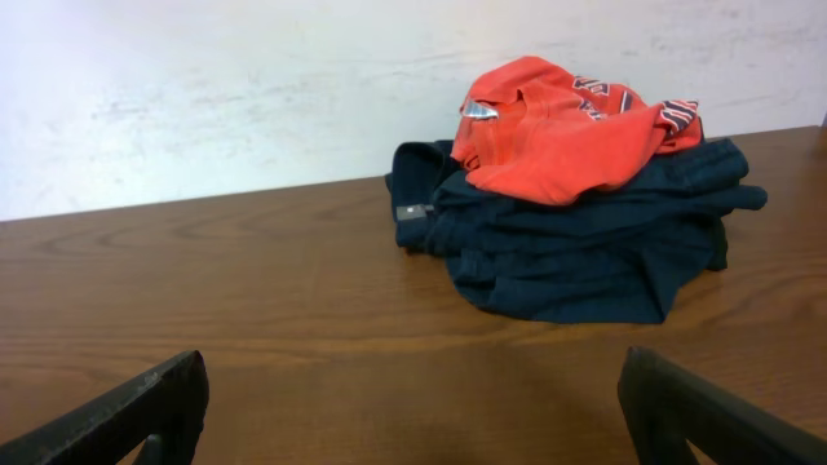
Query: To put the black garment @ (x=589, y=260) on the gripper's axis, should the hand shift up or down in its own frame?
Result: down
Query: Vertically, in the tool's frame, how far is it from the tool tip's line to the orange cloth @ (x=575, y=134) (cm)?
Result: up by 0.3
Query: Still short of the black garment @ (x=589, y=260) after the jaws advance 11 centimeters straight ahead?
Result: Yes
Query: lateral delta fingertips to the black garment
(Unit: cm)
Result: right by 15.0
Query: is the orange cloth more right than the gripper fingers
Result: Yes
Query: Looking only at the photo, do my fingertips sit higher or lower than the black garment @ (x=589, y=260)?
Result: Lower
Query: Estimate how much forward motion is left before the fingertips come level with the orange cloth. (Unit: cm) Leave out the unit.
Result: 26.2
